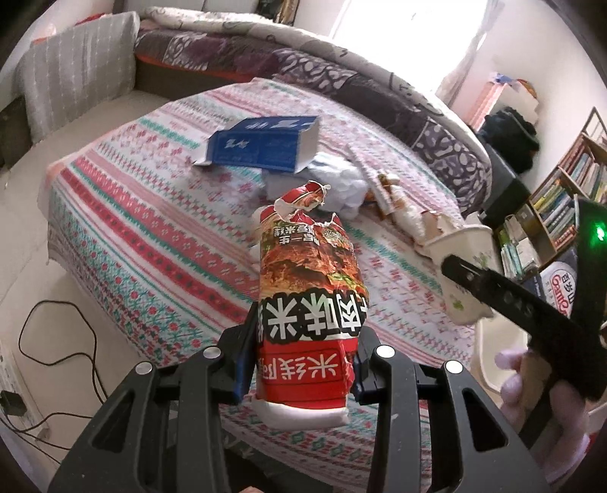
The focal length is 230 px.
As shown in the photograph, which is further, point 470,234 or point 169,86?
point 169,86

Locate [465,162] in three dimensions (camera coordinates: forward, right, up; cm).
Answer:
(53.3, 50.0, 26.8)

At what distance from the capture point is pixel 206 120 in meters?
0.314

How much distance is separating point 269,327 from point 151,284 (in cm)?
13.5

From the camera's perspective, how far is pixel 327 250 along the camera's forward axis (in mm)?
105

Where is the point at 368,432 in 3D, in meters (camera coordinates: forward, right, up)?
(0.147, 0.059, -0.152)

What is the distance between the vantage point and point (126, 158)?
0.224 m

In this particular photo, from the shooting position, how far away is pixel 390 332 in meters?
0.210

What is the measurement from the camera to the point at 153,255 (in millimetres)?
179

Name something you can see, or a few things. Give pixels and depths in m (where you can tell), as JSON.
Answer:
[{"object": "torn red noodle wrapper", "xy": [307, 288], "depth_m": 0.090}, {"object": "blue box", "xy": [261, 144], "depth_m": 0.200}, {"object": "grey pillow", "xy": [79, 76]}, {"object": "patterned bed", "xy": [151, 228], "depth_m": 0.191}, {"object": "bookshelf", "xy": [558, 204]}, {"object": "cup", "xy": [465, 242], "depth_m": 0.153}]

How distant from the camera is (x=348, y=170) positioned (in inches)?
8.95

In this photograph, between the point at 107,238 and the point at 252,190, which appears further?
the point at 252,190

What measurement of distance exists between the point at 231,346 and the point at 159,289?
12.1 cm

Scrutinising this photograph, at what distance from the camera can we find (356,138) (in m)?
0.423

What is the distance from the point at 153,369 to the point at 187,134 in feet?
1.064

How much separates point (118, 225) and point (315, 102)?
0.474 m

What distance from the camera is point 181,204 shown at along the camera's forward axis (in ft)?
0.712

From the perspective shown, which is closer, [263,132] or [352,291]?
[352,291]
